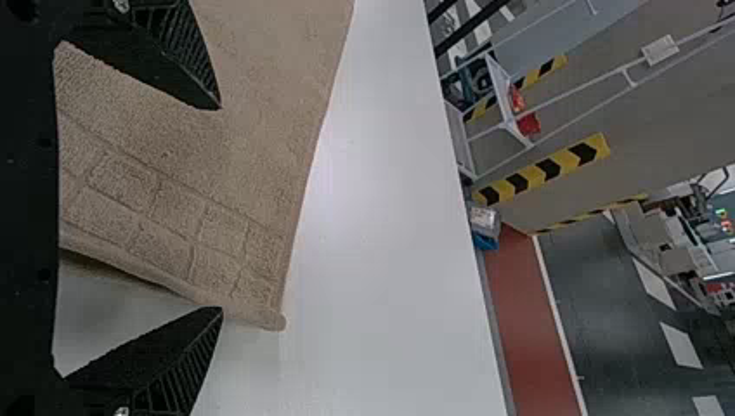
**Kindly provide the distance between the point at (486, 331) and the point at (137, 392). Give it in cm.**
~34.5cm.

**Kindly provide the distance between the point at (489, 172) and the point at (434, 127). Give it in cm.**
~195.3cm.

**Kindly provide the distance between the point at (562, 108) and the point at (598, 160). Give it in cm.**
~37.1cm.

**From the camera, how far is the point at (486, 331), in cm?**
~39.4cm.

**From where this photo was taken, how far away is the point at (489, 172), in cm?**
~234.4cm.

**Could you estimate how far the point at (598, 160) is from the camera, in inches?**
~79.3in.

